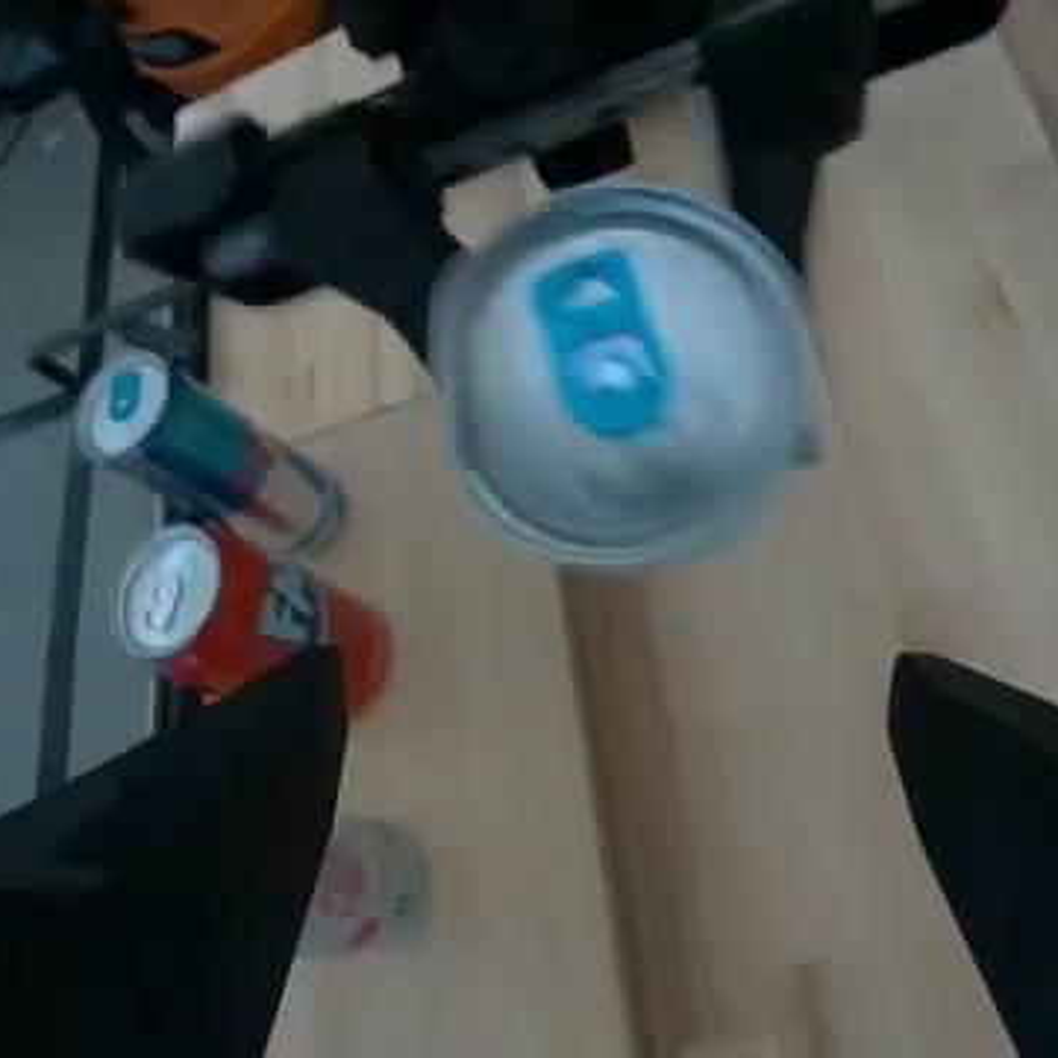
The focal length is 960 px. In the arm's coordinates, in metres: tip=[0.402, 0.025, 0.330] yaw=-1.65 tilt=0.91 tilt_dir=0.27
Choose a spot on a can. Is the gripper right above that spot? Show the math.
Can: at (624, 342)
Where the gripper would land: (918, 939)
Offset right in the picture ≈ 0.002 m
Offset up in the picture ≈ 0.046 m
Picture right, in the arm's axes = (cos(yaw), sin(yaw)) = (cos(-1.65), sin(-1.65)) = (-0.079, -0.997)
Picture up, in the arm's axes = (-sin(yaw), cos(yaw)) = (0.997, -0.079)
Move = offset right × picture right + offset up × picture up = 0.002 × (-0.079, -0.997) + 0.046 × (0.997, -0.079) = (0.046, -0.006) m
Goal = tip + move = (0.402, 0.025) + (0.046, -0.006) = (0.448, 0.019) m
Distance to move = √(0.046² + (-0.006)²) = 0.046 m
Lined up (within 0.02 m)? 0.046 ≥ 0.02, so no
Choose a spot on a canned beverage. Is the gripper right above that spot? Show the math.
Canned beverage: at (160, 430)
Where the gripper would land: (918, 939)
Offset right in the picture ≈ -0.255 m
Offset up in the picture ≈ 0.195 m
Picture right, in the arm's axes = (cos(yaw), sin(yaw)) = (cos(-1.65), sin(-1.65)) = (-0.079, -0.997)
Picture up, in the arm's axes = (-sin(yaw), cos(yaw)) = (0.997, -0.079)
Move = offset right × picture right + offset up × picture up = -0.255 × (-0.079, -0.997) + 0.195 × (0.997, -0.079) = (0.215, 0.239) m
Goal = tip + move = (0.402, 0.025) + (0.215, 0.239) = (0.617, 0.264) m
Distance to move = √(0.215² + 0.239²) = 0.321 m
Lined up (within 0.02 m)? 0.321 ≥ 0.02, so no
